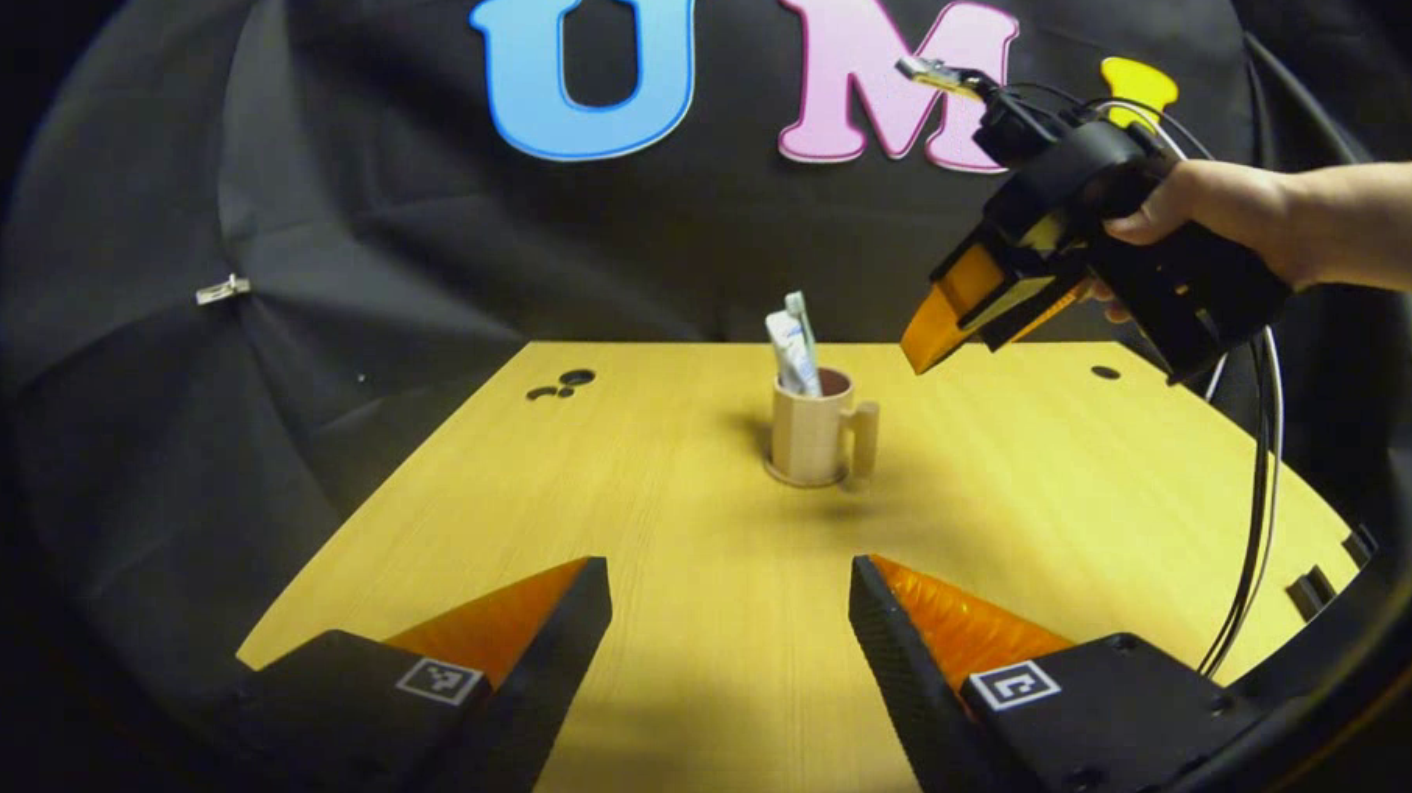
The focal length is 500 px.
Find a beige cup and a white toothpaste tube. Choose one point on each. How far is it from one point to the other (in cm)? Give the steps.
Beige cup: pixel (809, 418), depth ≈ 43.5 cm
White toothpaste tube: pixel (789, 340), depth ≈ 43.3 cm
Offset in the image plane ≈ 8.0 cm
Depth offset = 43.5 - 43.3 = 0.2 cm
Total distance = √(offset in the image plane² + depth offset²) = √(8.0² + 0.2²) = 8.0 cm
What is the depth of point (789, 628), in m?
0.29
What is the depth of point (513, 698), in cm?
6.7
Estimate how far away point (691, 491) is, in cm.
44.5
